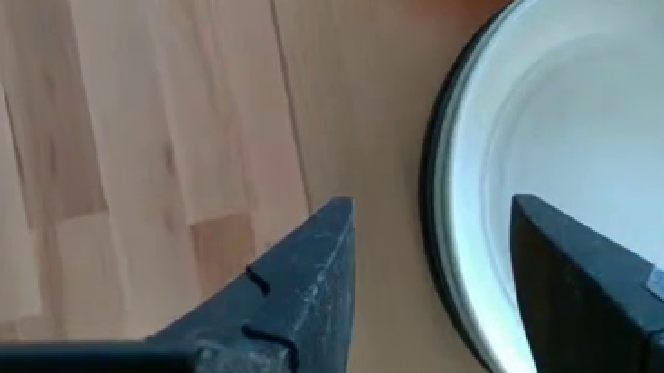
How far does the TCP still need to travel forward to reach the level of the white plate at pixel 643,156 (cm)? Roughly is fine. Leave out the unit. 14
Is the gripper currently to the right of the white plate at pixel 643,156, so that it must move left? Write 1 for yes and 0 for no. 0
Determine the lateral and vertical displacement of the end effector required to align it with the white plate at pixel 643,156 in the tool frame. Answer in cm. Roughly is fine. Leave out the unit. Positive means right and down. [10, 5]
